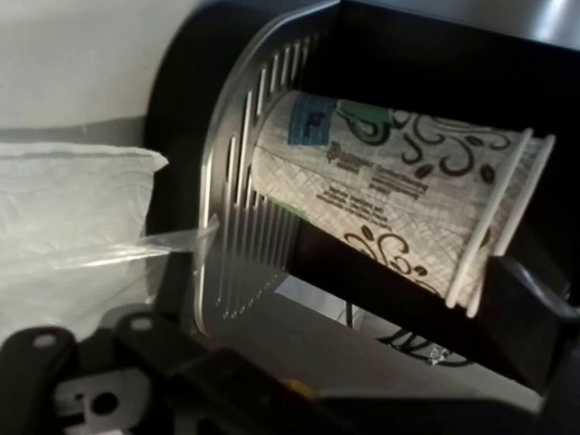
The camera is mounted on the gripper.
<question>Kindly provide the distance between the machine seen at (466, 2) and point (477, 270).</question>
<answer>It's about 17.9 cm.</answer>
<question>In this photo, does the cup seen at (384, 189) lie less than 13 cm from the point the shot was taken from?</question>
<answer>Nope.</answer>
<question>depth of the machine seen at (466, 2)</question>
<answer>It's about 32.5 cm away.</answer>
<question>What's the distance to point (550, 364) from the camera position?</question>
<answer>Approximately 13.3 cm.</answer>
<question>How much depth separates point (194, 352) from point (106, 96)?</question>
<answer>Just about 12.0 cm.</answer>
